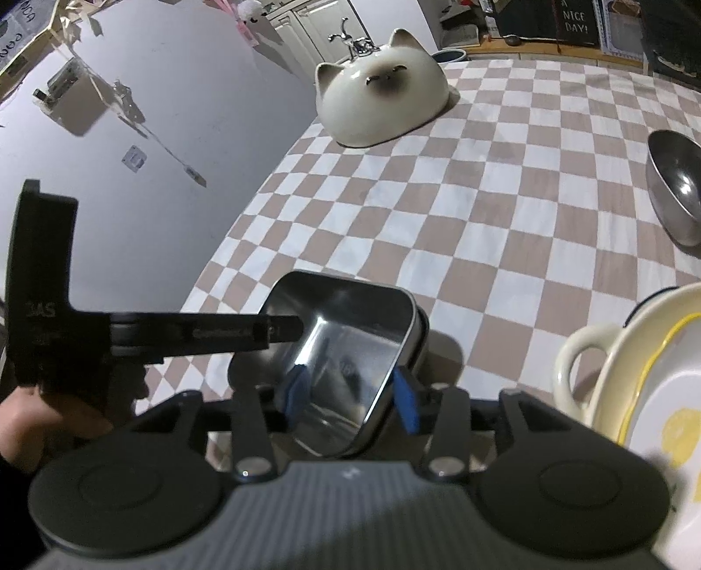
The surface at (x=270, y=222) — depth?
It's about 39.4 centimetres away.
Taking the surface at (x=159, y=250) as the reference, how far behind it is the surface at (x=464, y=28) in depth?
57.5 centimetres behind.
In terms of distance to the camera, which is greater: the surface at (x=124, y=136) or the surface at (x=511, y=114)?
My answer is the surface at (x=124, y=136).
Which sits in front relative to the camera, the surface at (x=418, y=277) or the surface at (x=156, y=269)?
It looks like the surface at (x=418, y=277) is nearer.
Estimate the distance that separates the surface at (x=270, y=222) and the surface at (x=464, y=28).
Looks like 203.0 centimetres.
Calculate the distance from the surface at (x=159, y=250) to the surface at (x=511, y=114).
~92.3 centimetres
